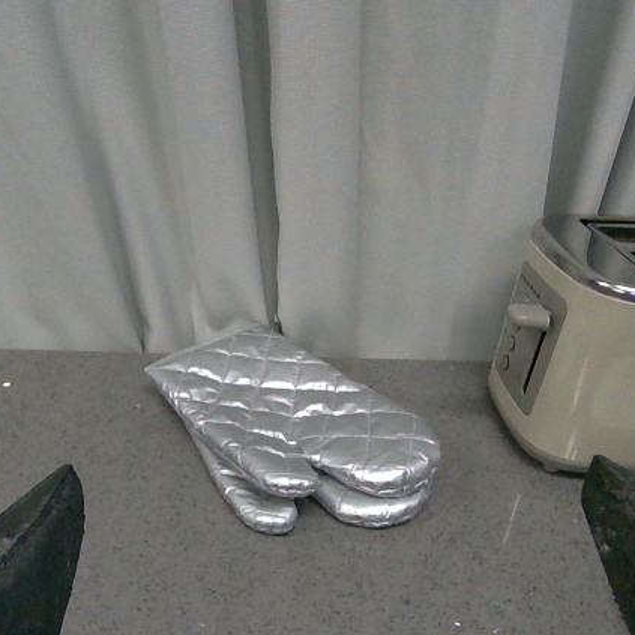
1. How far are you from the toaster at [622, 364]? Measure from the fingertips. A rough figure will do. Reply in plain English.
I estimate 43cm.
